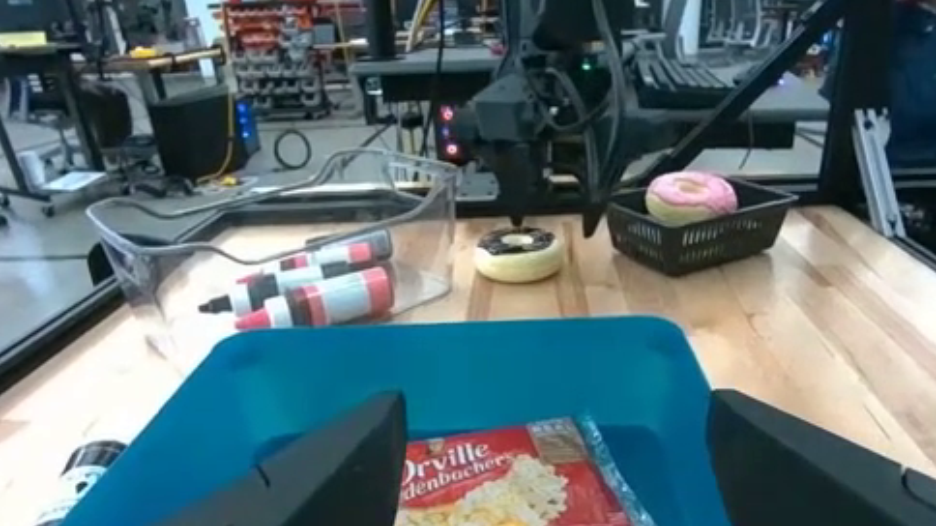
[request] With only the camera's flash lighting them and equally reflective surfaces, which should I tell someone will look brighter, the pale doughnut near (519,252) or the snack packet near (523,519)? Format: JSON
[reply] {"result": "the snack packet"}
[request] Going by the picture, should the basket near (681,250) be shifted right or left to make it less off-centre? Format: JSON
[reply] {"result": "left"}
